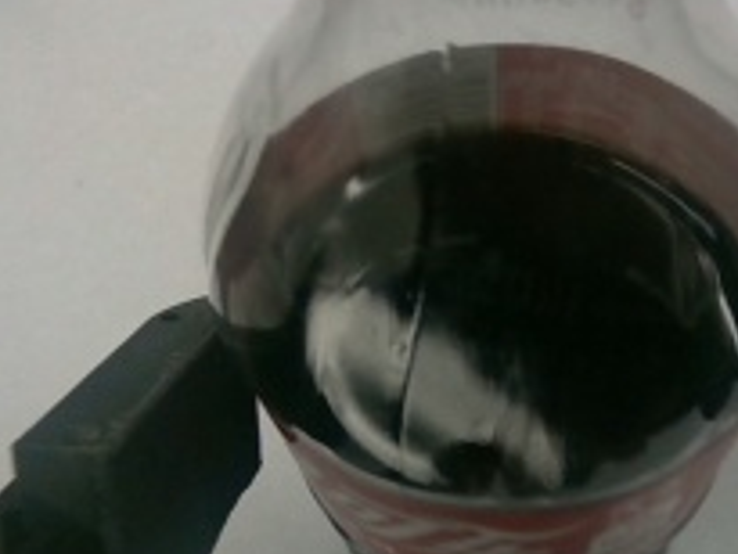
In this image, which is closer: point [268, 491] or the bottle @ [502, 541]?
bottle @ [502, 541]
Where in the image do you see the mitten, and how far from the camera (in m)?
mitten not visible
